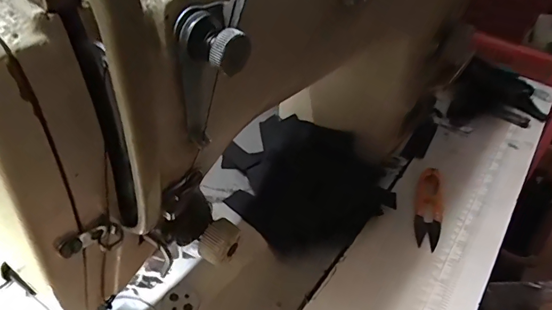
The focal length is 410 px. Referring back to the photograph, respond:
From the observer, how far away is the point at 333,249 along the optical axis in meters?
0.359

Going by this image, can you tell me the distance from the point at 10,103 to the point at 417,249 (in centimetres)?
33.8

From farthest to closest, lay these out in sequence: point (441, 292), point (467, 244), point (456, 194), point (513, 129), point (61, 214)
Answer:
1. point (513, 129)
2. point (456, 194)
3. point (467, 244)
4. point (441, 292)
5. point (61, 214)

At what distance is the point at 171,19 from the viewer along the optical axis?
13.2 cm

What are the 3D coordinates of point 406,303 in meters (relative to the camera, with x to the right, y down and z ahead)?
(0.104, 0.118, 0.325)

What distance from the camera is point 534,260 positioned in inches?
28.55

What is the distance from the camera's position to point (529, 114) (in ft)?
1.762

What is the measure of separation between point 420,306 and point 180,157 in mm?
246

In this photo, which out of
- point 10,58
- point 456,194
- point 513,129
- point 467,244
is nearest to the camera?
point 10,58

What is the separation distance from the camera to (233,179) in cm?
40.2

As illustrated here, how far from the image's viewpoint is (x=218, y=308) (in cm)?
30.3

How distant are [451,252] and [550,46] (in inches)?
53.68

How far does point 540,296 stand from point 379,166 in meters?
0.418

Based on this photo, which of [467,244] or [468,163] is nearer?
[467,244]

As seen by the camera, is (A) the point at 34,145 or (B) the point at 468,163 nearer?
(A) the point at 34,145

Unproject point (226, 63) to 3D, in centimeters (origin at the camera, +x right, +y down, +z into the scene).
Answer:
(-1.5, -2.9, 12.9)

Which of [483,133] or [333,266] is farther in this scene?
[483,133]

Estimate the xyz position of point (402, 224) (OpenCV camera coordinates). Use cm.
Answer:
(11.6, 6.4, 37.7)

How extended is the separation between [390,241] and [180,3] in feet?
0.976

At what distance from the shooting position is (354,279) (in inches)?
13.26

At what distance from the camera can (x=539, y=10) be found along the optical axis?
56.81 inches

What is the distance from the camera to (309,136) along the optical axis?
0.424 metres
